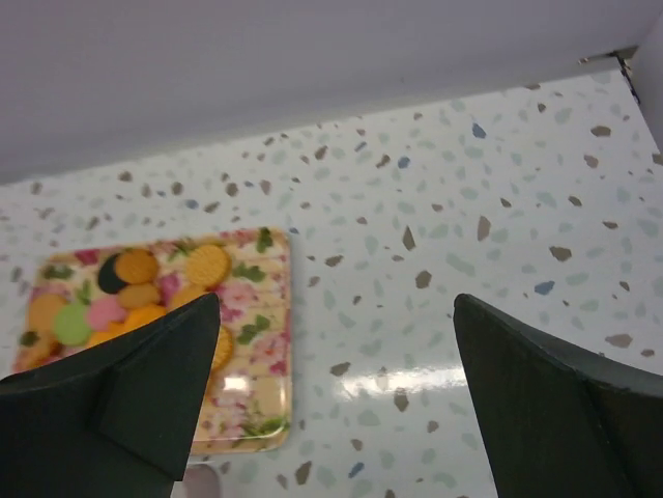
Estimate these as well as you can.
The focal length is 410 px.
For the floral tray at [244, 412] to line up with the gripper, a person would need to move it in this view to the right.
In image terms, the vertical direction the green cookie at [73, 331] must move to reach the floral tray at [244, 412] is down.
Moving the floral tray at [244, 412] over to the black cookie at [109, 282] requires a horizontal shift in the frame to the left.
Best lateral move for the gripper to clear the orange flower cookie at [224, 355]: right.
Toward the black cookie at [109, 282], the green cookie at [73, 331] needs a camera-frame move of 0.03 meters right, 0.05 meters up and 0.01 meters forward.
